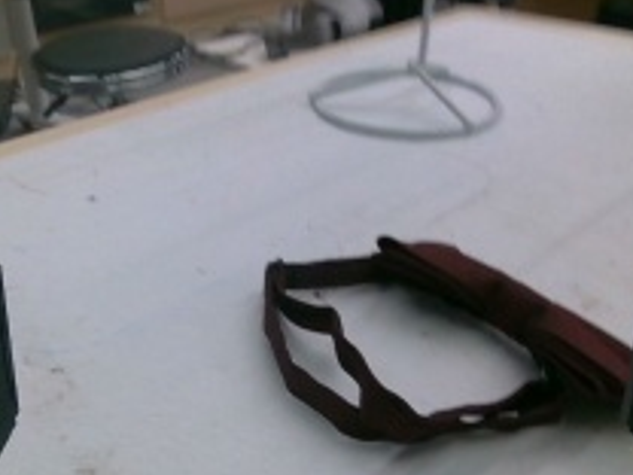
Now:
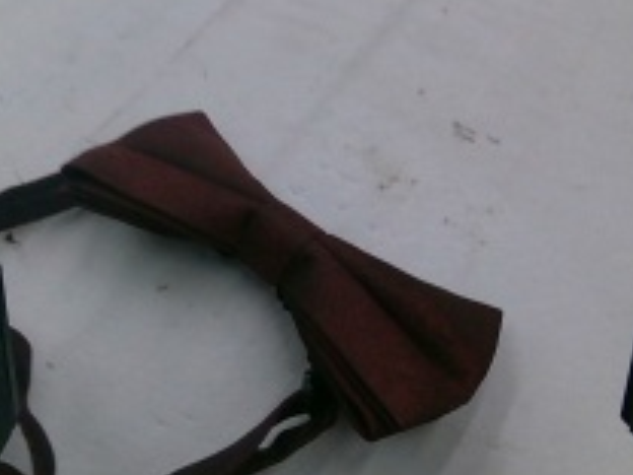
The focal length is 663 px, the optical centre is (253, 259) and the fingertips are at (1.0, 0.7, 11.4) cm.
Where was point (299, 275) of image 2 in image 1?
[539, 315]
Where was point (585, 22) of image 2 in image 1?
out of view
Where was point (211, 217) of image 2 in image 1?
[474, 279]
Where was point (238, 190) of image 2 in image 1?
[489, 270]
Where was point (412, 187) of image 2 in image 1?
[609, 309]
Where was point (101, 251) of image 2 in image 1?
[381, 311]
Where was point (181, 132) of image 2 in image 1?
[446, 247]
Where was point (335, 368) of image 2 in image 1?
[565, 369]
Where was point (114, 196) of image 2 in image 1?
[412, 260]
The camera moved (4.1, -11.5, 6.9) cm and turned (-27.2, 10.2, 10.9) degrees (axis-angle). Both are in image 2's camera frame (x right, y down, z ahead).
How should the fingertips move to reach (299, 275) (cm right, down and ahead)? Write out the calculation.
In image 1: (539, 315)
Lens distortion: small
Corrected for the turn = (539, 315) rotated by (27.2, -10.2, -10.9) degrees = (400, -54)
Parallax in y = -54 - 275 = -329 px
Pixels from centre = -54 - 259 = -313 px
Depth = (focal length * move down - pixels from centre * move ahead) / parallax = (663 * (-11.5) - (-313) * 6.9) / (-329) = (-7624.5 - (-2159.7)) / (-329) = -5464.8 / (-329) = 16.6 cm
Right of the camera = (x - centre x) * depth / focal length = (299 - 253) * 16.6 / 663 = 1.2 cm
Down from the camera = (y - centre y) * depth / focal length = (275 - 259) * 16.6 / 663 = 0.4 cm
From the fingertips = (right, down, depth) - fingertips = (1.2, 0.4, 16.6) - (1.0, 0.7, 11.4) = (0.2, -0.3, 5.2) cm
Between the fingers? no
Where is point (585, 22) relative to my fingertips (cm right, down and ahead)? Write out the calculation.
In image 1: out of view, so can't triangulate
Estimated depth ≈ 23.7 cm
Right of the camera = (x - centre x) * depth / focal length = (585 - 253) * 23.7 / 663 = 11.9 cm
Down from the camera = (y - centre y) * depth / focal length = (22 - 259) * 23.7 / 663 = -8.5 cm
From the fingertips = (right, down, depth) - fingertips = (11.9, -8.5, 23.7) - (1.0, 0.7, 11.4) = (10.9, -9.2, 12.3) cm
Between the fingers? no
